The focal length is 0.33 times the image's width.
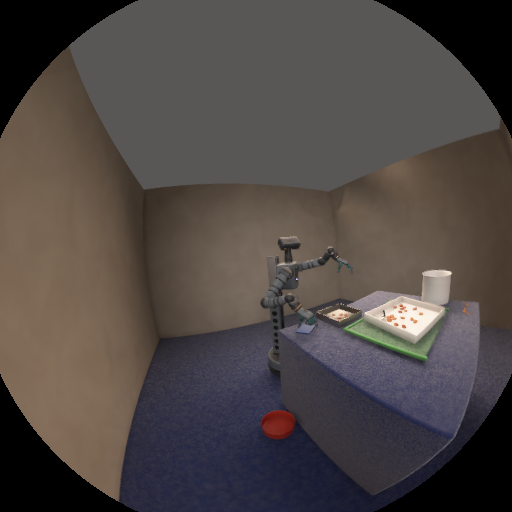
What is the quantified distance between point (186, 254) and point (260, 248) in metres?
1.241

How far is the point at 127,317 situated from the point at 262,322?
7.189 ft

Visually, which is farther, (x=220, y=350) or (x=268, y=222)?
(x=268, y=222)

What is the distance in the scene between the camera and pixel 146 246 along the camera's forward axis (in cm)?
228.6

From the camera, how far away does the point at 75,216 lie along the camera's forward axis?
25.37 inches

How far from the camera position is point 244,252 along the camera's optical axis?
9.272 ft

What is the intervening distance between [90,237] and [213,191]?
211.3 cm

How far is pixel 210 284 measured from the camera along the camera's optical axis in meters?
2.627

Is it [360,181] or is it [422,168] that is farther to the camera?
[360,181]

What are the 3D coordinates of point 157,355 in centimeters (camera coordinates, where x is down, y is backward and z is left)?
(136.3, -177.4, 134.9)

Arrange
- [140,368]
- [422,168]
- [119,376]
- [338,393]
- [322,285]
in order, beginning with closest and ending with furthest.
[338,393] → [119,376] → [140,368] → [422,168] → [322,285]

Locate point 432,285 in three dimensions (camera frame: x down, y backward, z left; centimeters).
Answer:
(21.2, -73.0, -126.6)

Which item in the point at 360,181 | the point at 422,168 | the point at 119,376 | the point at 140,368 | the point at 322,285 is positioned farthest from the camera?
the point at 322,285

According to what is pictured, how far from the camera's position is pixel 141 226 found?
2.189 m

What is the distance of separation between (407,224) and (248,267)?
2.774 meters

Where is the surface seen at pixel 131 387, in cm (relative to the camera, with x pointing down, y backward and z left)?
(119.7, -91.1, 113.4)

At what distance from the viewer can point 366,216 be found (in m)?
2.672

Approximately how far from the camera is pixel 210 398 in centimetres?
110.7

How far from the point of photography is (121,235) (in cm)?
145.6

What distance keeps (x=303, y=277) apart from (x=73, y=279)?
333.8 cm

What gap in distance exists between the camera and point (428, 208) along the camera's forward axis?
1.481 m

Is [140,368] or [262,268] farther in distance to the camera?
[262,268]

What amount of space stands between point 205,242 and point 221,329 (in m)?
1.480
